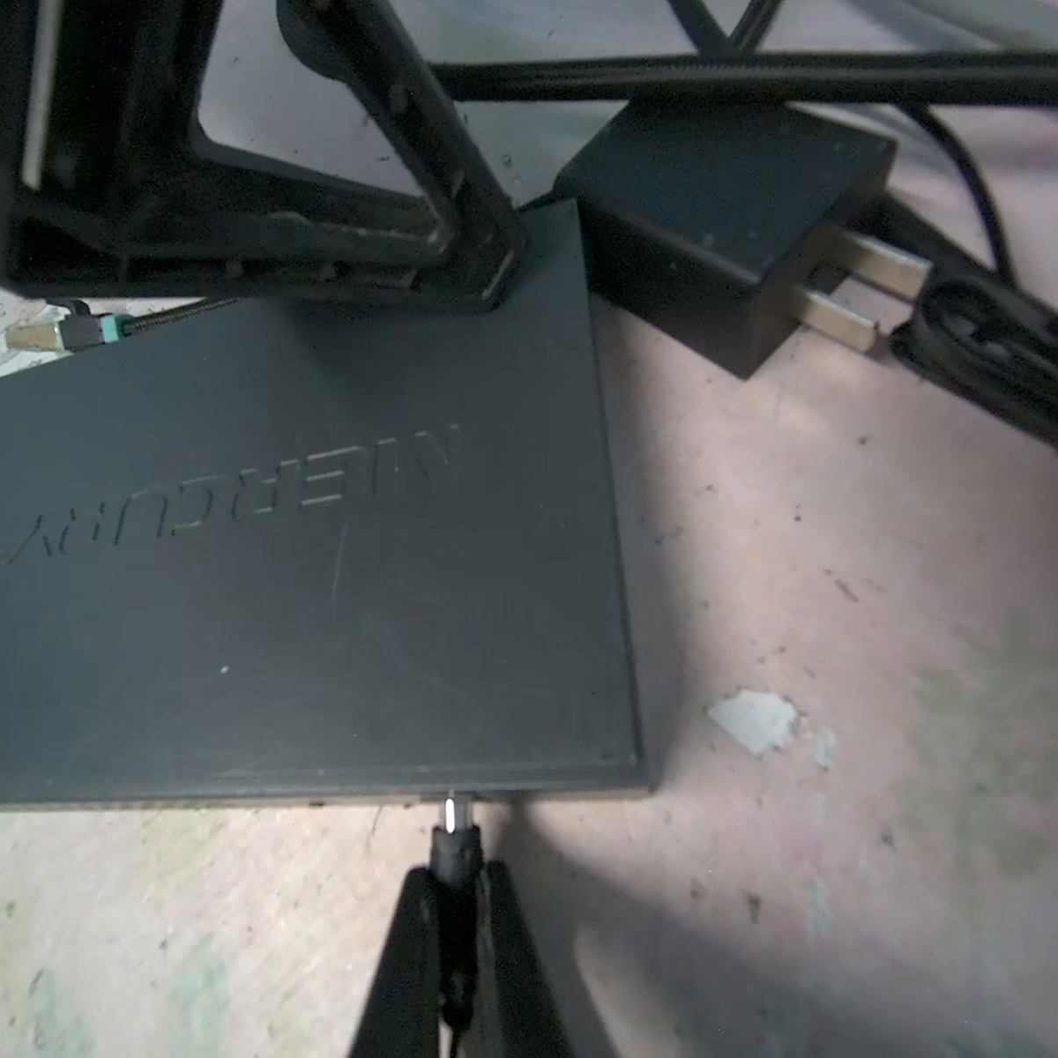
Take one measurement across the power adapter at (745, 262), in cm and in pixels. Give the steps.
Physical size ~ 4.7 cm
Endpoints: (709, 107), (768, 355)
Size in the image = sqrt((768 - 709)**2 + (355 - 107)**2) = 255 px
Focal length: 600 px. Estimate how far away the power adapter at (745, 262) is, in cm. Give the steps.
Depth = focal length * physical size / size in the image = 600 * 4.7 / 255 = 11.1 cm
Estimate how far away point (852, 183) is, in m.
0.100
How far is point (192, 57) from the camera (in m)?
0.081
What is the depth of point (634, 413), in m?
0.123
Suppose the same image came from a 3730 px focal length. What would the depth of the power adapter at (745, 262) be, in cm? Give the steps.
Depth = focal length * physical size / size in the image = 3730 * 4.7 / 255 = 68.7 cm
